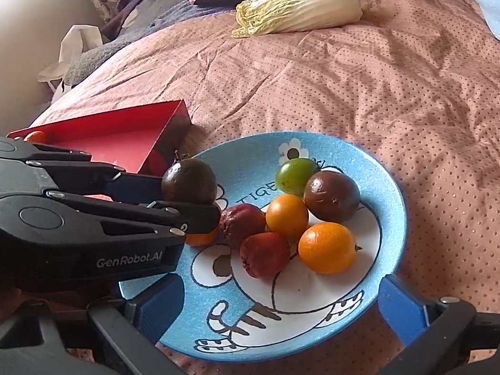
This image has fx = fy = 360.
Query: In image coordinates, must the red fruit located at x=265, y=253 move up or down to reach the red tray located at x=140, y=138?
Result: Up.
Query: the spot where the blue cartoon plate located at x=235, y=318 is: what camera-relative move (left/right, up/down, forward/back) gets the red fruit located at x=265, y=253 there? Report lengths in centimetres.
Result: Left 2 centimeters / down 4 centimeters / back 1 centimeter.
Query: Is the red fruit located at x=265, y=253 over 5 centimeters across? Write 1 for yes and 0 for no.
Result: 0
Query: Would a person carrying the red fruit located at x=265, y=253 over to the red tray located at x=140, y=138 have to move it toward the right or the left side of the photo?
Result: Left.
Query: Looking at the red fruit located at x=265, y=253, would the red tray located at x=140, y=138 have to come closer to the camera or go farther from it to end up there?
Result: Closer.
